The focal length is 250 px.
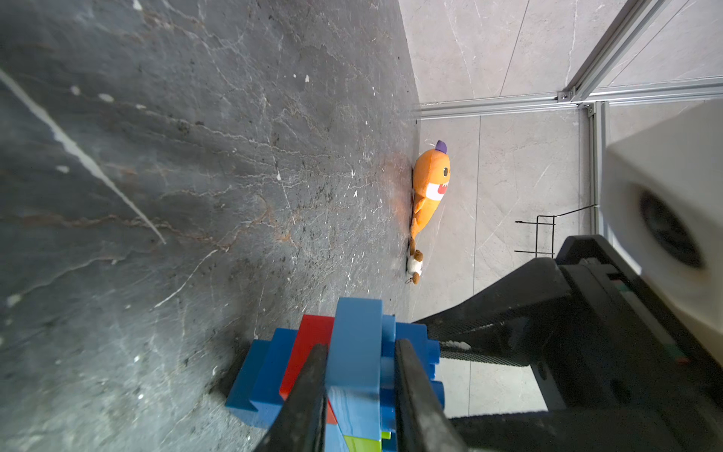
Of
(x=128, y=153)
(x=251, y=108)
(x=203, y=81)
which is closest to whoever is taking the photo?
(x=128, y=153)

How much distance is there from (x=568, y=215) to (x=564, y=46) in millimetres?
381

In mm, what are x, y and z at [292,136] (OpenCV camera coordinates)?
(-47, -53, 177)

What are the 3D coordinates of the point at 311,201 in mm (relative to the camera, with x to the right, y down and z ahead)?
(-39, -11, 206)

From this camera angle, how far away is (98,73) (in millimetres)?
80

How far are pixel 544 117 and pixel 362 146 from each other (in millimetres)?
688

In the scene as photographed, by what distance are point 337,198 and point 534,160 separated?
27.72 inches

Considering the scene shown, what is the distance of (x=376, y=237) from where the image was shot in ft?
1.27

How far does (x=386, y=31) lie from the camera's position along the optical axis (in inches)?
14.92

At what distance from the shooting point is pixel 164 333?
0.341 ft

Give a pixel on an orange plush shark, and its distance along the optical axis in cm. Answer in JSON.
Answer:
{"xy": [430, 184], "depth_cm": 62.7}

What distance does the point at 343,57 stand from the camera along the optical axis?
24.9 centimetres

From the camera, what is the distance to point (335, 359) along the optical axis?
88 millimetres

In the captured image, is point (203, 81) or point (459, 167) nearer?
point (203, 81)

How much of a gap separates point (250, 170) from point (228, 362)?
9.8 centimetres

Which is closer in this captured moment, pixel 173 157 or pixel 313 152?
pixel 173 157

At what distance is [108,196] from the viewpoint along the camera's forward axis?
0.09m

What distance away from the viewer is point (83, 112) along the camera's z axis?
0.08 meters
